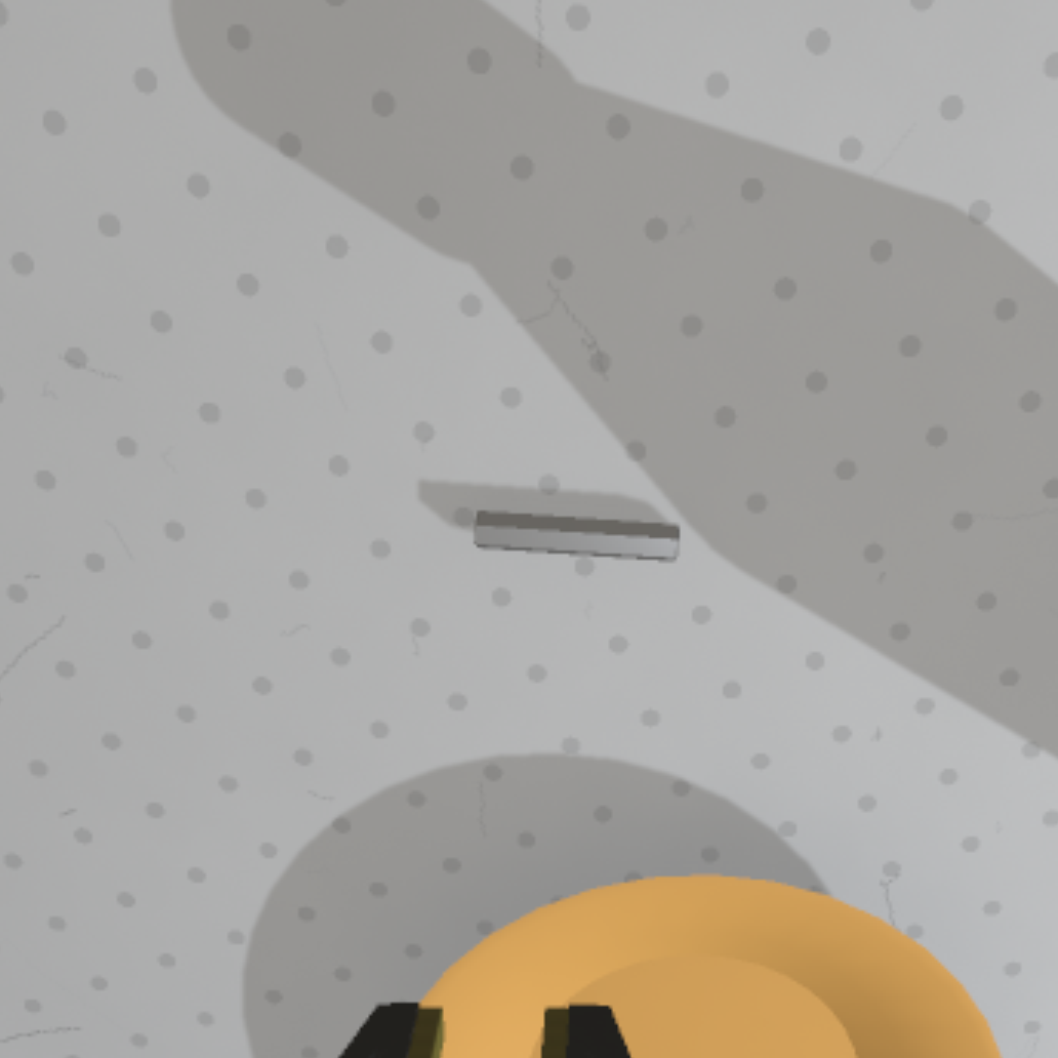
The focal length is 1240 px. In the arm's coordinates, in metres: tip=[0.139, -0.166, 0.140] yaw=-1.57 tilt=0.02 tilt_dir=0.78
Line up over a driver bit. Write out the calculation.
Driver bit: pixel (576, 536)
Where the gripper would land: (572, 554)
Gap right in the picture ~ 0.001 m
Gap up in the picture ~ 0.006 m
Picture right, in the arm's axes = (cos(yaw), sin(yaw)) = (cos(-1.57), sin(-1.57)) = (0.001, -1.000)
Picture up, in the arm's axes = (-sin(yaw), cos(yaw)) = (1.000, 0.001)
Move = gap right * picture right + gap up * picture up = 0.001 * (0.001, -1.000) + 0.006 * (1.000, 0.001) = (0.006, -0.001) m
New position = tip + move = (0.139, -0.166) + (0.006, -0.001) = (0.145, -0.167) m
Length of the move = sqrt(0.006**2 + (-0.001)**2) = 0.006 m
Already lined up (within 0.02 m)? 0.006 < 0.02, so yes
